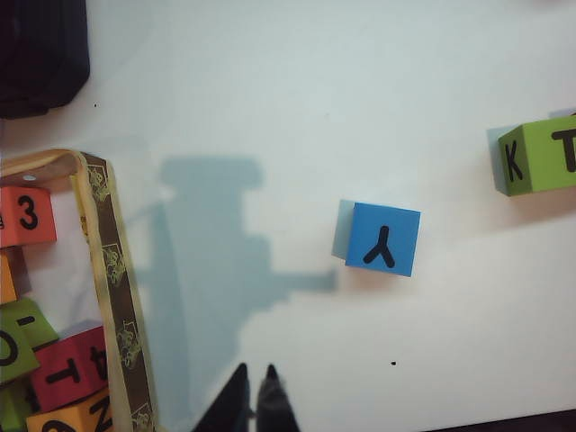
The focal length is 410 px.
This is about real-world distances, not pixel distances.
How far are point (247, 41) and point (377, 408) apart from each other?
1.151 ft

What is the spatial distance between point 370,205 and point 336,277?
8.5 cm

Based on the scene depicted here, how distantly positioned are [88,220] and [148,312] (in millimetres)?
104

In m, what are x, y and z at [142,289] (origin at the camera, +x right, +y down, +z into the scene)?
(-0.146, 0.069, 0.391)

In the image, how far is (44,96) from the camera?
37.7 centimetres

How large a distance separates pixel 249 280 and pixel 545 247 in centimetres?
25.5

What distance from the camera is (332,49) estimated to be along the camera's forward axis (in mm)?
371

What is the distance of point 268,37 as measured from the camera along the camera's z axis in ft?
1.245

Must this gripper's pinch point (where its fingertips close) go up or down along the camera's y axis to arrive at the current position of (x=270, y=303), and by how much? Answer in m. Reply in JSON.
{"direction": "down", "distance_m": 0.041}

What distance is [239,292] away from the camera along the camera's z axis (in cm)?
37.8

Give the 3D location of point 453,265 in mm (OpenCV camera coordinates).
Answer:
(135, 42, 352)

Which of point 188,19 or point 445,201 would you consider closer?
point 445,201

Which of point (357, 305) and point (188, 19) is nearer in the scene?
point (357, 305)

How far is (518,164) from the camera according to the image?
314mm

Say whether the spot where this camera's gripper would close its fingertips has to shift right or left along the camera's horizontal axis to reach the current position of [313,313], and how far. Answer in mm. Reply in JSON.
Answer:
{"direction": "right", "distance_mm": 25}

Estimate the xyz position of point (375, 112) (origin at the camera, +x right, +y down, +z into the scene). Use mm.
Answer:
(71, -94, 364)

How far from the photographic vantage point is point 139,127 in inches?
15.57

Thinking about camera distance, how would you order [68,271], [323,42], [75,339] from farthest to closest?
1. [68,271]
2. [323,42]
3. [75,339]

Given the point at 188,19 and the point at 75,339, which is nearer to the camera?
the point at 75,339

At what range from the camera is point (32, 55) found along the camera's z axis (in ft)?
1.097

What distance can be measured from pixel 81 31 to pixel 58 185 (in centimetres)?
15.0

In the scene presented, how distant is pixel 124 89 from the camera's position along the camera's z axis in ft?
1.307

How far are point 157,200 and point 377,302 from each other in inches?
8.88

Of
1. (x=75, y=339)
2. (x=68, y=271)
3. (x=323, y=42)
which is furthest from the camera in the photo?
(x=68, y=271)

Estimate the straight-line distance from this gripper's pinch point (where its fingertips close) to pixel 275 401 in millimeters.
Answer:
13

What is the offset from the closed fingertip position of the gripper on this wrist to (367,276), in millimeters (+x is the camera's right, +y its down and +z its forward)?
(73, 15, 267)

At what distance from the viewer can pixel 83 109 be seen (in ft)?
1.326
